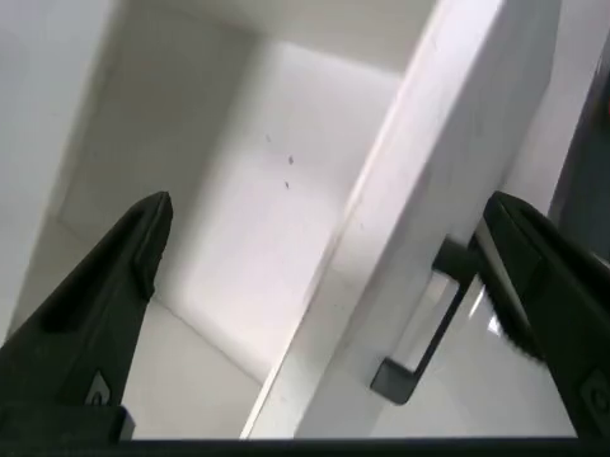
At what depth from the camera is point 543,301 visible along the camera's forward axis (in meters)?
0.10

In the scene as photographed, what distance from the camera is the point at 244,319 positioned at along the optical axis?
406 mm

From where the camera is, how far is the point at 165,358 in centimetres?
37.6

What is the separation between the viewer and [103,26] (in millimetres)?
225

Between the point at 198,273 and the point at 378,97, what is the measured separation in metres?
0.25

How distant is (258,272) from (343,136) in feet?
0.49

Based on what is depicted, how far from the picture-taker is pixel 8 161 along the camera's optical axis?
0.21 m

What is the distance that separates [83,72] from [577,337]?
0.823ft

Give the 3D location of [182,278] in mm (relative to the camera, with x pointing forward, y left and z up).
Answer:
(438, 130, -53)

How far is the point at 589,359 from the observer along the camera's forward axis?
87 millimetres

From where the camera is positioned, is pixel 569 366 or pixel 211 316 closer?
pixel 569 366

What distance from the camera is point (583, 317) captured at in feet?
0.29

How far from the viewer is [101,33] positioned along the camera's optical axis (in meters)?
0.23

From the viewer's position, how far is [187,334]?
1.386 ft

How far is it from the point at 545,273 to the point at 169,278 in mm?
403

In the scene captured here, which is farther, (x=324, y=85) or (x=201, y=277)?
(x=201, y=277)

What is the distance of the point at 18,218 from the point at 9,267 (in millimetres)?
30

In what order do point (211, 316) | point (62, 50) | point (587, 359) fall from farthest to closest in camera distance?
point (211, 316) → point (62, 50) → point (587, 359)

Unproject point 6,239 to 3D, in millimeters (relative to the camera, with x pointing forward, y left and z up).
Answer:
(229, 166, -6)

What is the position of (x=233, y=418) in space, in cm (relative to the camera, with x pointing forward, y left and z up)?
(33.7, 5.9, -15.6)

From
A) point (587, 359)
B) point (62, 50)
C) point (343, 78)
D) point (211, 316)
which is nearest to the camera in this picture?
point (587, 359)

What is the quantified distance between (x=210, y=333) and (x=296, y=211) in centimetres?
15.5

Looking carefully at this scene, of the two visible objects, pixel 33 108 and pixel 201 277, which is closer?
pixel 33 108
